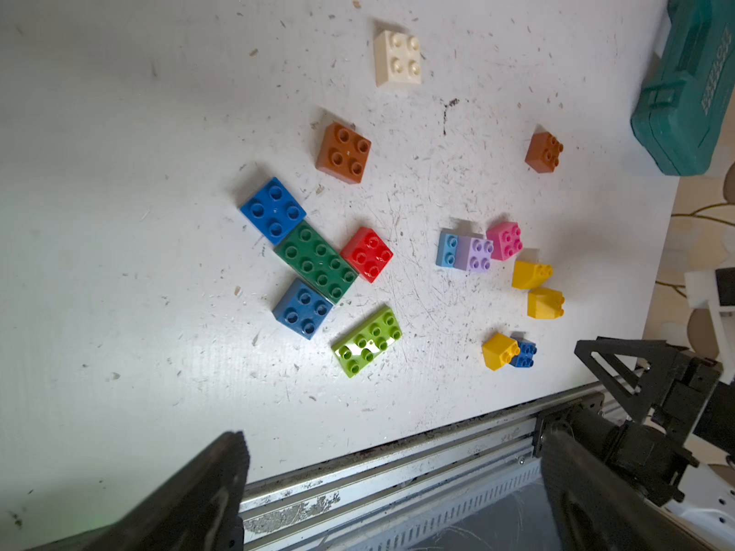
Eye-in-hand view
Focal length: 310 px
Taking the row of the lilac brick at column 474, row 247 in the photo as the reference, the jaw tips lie below it.
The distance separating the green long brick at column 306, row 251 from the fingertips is 17 cm.
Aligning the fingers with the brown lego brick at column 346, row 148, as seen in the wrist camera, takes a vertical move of 6 cm up.
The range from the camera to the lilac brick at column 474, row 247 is 29 cm.
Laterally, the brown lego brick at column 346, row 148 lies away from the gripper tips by 4 cm to the left.
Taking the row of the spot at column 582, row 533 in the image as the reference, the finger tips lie above it.
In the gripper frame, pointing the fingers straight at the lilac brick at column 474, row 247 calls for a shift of 8 cm to the right and 2 cm down.
